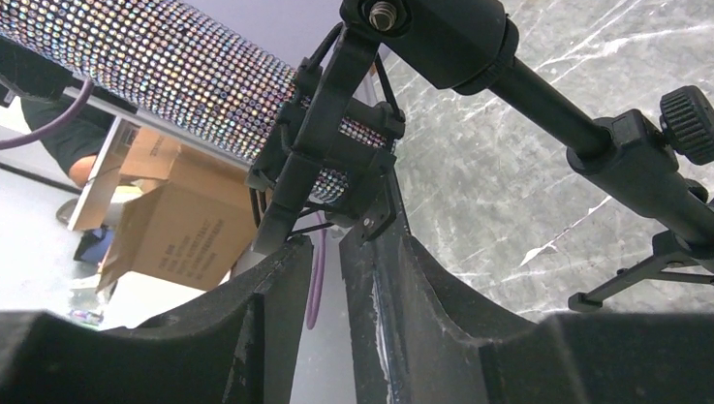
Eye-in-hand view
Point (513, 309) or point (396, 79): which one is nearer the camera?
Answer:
point (513, 309)
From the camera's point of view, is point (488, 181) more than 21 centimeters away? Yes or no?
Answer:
Yes.
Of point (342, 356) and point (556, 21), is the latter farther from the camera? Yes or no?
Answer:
No.
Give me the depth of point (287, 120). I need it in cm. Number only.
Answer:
15.1
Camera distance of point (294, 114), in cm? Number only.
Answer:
15.2
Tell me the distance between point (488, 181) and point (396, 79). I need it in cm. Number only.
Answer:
32.0
